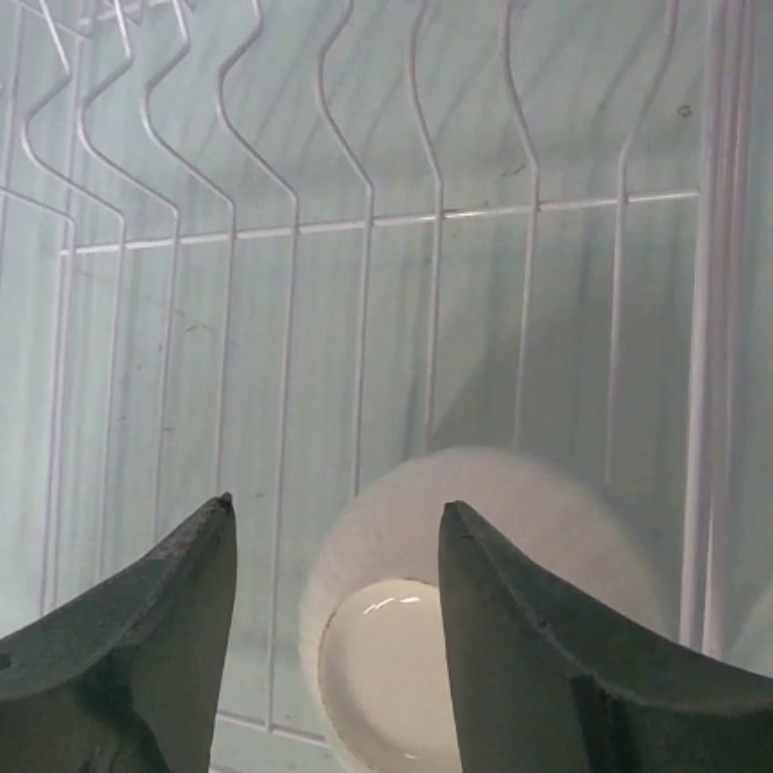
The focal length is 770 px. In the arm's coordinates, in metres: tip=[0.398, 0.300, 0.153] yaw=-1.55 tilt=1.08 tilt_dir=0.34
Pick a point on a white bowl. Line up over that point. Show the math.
White bowl: pixel (371, 604)
Where the gripper would land: (534, 510)
Offset right in the picture ≈ -0.018 m
Offset up in the picture ≈ -0.024 m
Picture right, in the arm's axes = (cos(yaw), sin(yaw)) = (cos(-1.55), sin(-1.55)) = (0.021, -1.000)
Picture up, in the arm's axes = (-sin(yaw), cos(yaw)) = (1.000, 0.021)
Move = offset right × picture right + offset up × picture up = -0.018 × (0.021, -1.000) + (-0.024) × (1.000, 0.021) = (-0.024, 0.017) m
New position = tip + move = (0.398, 0.300) + (-0.024, 0.017) = (0.374, 0.317) m
Length of the move = √((-0.024)² + 0.017²) = 0.029 m
Lined up to begin with (within 0.02 m)? 0.029 ≥ 0.02, so no
